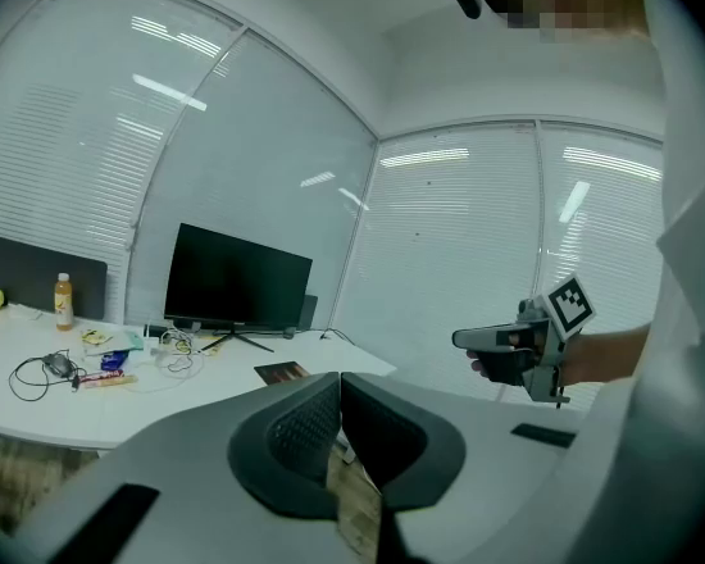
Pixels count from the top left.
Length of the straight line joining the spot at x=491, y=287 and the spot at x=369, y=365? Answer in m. Approximately 0.751 metres.
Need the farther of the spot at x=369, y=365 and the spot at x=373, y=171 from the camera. The spot at x=373, y=171.
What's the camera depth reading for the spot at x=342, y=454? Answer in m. Approximately 0.998 metres.
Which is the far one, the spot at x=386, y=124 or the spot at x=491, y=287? The spot at x=386, y=124.
